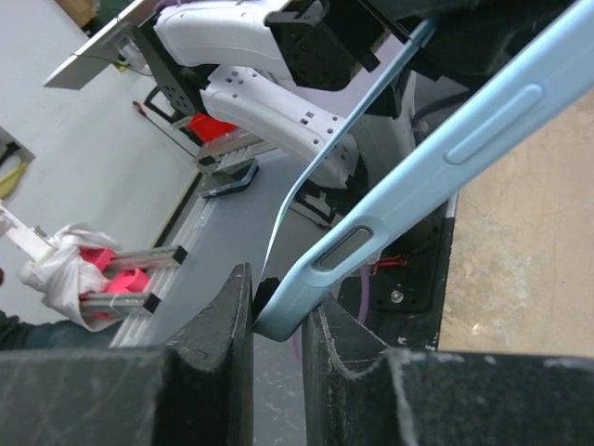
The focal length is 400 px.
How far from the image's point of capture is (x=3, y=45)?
2128mm

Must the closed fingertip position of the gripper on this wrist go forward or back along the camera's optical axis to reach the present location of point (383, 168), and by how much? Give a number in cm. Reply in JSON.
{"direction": "forward", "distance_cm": 24.7}

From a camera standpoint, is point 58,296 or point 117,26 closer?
point 58,296

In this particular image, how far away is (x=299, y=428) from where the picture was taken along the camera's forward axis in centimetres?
40.8

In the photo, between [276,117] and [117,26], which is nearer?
[276,117]

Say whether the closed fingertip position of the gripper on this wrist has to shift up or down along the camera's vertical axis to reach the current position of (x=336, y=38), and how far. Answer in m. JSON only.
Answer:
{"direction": "up", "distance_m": 0.141}

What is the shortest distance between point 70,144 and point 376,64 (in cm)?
257.3

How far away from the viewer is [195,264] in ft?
2.426

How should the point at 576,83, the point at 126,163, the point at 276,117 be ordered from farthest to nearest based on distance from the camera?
the point at 126,163 > the point at 276,117 > the point at 576,83

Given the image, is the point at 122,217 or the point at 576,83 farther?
the point at 122,217

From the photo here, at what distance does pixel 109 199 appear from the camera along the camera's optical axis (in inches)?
100.57

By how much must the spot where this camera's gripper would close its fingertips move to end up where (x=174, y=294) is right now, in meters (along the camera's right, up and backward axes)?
(-0.214, -0.099, -0.566)

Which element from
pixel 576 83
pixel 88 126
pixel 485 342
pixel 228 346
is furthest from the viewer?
pixel 88 126

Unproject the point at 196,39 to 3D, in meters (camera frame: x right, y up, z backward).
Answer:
(-0.093, 0.170, -0.371)

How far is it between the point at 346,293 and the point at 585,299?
0.775 ft

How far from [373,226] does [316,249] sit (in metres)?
0.017

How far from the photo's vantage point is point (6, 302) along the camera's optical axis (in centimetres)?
173.5

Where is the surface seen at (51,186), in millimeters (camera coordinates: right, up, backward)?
(-1420, 212, -2274)

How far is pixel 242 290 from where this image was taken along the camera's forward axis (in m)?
0.115

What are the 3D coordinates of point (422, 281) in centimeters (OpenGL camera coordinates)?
(13.7, -6.3, -44.2)

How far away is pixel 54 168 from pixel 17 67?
0.575 metres

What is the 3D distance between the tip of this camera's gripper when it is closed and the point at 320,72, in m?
0.191

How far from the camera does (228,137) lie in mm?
1207

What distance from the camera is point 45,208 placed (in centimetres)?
223.9

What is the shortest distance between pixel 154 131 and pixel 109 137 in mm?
365

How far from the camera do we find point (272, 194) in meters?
0.747
